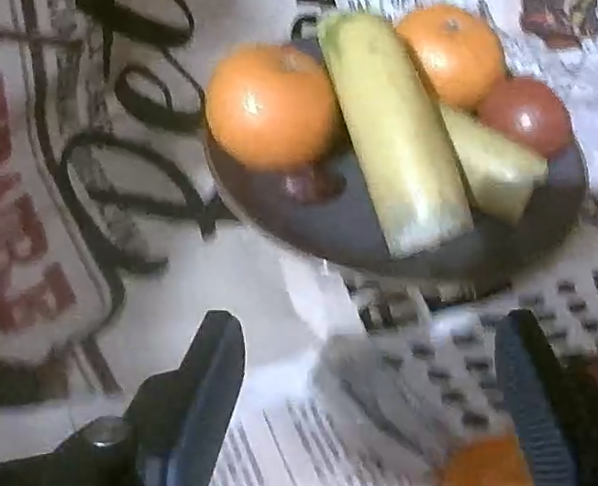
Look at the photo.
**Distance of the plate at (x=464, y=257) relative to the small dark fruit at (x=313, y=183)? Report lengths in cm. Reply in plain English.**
The plate at (x=464, y=257) lies at a distance from the small dark fruit at (x=313, y=183) of about 7.3 centimeters.

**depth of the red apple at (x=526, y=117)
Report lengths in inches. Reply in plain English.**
In camera coordinates, the red apple at (x=526, y=117) has a depth of 9.9 inches.

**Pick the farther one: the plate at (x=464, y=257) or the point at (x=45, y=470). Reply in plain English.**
Checking the plate at (x=464, y=257) against the point at (x=45, y=470), the farther from the camera turns out to be the plate at (x=464, y=257).

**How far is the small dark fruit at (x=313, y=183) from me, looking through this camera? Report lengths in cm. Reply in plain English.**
In this image, the depth of the small dark fruit at (x=313, y=183) is roughly 24.7 centimeters.

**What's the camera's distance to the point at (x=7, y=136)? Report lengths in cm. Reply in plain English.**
From the viewpoint of this photo, the point at (x=7, y=136) is 25.4 centimeters away.

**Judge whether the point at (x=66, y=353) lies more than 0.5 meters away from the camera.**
No.

